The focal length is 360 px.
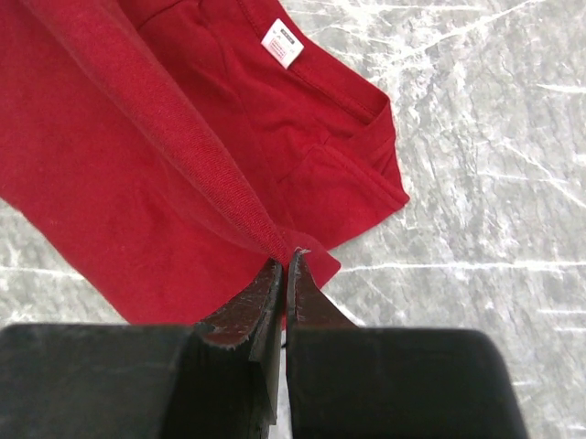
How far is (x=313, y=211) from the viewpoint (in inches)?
10.47

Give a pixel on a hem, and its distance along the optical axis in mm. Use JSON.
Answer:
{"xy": [184, 155], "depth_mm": 129}

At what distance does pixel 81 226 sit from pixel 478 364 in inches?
10.90

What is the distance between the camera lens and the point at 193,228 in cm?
25.3

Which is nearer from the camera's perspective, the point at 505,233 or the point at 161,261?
the point at 161,261

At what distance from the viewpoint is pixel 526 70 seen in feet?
0.925

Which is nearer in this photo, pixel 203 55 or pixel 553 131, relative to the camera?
pixel 203 55

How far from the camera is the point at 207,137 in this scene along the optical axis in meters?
0.133

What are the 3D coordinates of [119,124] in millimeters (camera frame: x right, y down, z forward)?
(-120, -61, 237)

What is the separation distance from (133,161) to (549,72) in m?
0.324

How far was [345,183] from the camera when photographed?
0.847ft

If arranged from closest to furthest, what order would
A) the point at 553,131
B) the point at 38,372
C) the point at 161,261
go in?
the point at 38,372 → the point at 161,261 → the point at 553,131

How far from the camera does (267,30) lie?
24.9 cm

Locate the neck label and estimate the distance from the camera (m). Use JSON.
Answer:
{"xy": [282, 43], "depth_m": 0.249}

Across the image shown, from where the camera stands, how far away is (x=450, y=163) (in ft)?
0.938

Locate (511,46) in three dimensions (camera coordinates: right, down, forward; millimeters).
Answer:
(164, -134, 277)

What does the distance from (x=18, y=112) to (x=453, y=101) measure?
0.311 meters

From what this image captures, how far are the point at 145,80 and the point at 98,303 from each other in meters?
0.207

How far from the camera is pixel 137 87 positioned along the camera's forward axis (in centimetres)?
12.9
